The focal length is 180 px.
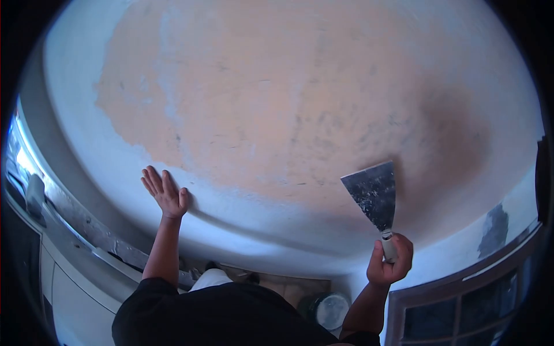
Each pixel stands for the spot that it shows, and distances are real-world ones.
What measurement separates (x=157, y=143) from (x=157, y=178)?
111 millimetres

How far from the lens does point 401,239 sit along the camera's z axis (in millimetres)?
221

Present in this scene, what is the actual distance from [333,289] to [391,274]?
1.313 metres

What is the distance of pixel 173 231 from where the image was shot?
37.6 cm

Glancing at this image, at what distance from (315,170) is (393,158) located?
12.8cm

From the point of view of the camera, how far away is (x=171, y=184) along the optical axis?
0.347 meters

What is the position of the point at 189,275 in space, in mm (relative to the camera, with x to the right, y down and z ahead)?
(-795, 849, 1286)

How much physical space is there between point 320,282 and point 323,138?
4.858 ft

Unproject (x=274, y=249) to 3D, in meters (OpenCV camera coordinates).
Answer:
(-0.013, 0.271, 0.666)

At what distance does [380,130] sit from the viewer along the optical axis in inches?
7.80

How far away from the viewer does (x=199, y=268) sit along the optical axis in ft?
4.239

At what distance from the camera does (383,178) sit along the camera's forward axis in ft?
0.655

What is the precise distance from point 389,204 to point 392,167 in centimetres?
5.7

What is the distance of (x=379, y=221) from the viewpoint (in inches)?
9.14

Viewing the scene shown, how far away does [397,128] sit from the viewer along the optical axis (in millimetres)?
189

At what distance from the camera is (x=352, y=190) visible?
0.748 feet

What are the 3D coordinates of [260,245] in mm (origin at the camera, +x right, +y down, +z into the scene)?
(-68, 253, 653)

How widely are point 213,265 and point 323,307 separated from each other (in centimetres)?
84.9
